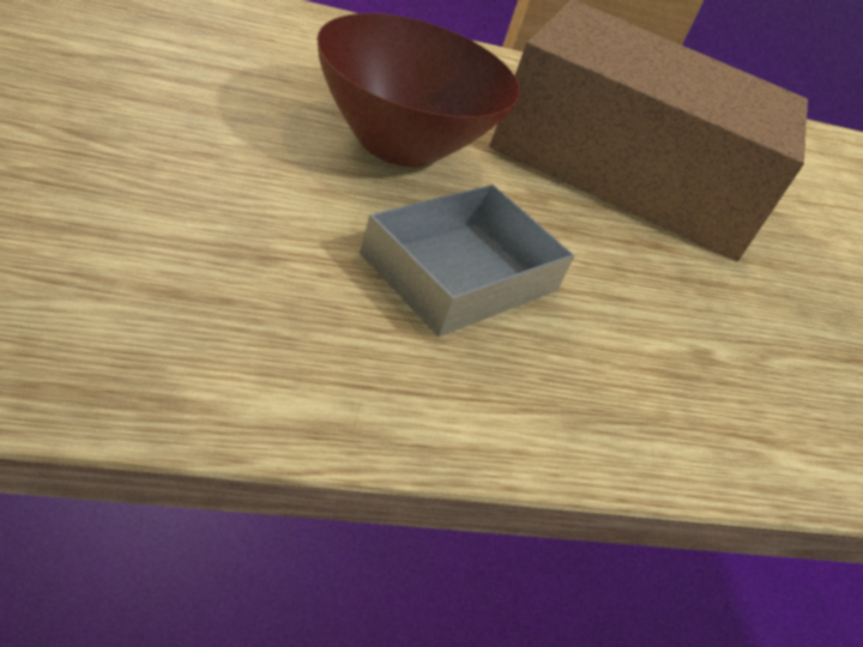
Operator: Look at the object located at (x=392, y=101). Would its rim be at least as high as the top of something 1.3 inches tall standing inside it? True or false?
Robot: True
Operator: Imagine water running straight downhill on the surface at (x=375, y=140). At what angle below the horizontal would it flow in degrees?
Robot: 53°
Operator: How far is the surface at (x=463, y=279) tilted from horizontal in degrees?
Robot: 0°
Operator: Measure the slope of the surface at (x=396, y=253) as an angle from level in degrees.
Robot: 90°
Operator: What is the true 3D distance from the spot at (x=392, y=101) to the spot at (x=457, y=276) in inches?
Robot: 7.9 inches
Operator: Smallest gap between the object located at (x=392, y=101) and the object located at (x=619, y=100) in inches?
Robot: 0.2 inches
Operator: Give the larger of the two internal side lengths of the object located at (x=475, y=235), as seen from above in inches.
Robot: 4.1 inches
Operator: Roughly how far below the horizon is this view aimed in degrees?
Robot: 41°
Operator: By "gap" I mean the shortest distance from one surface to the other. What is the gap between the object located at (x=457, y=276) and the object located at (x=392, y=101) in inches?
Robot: 1.5 inches
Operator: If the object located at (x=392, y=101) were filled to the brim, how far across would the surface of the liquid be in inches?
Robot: 5.9 inches
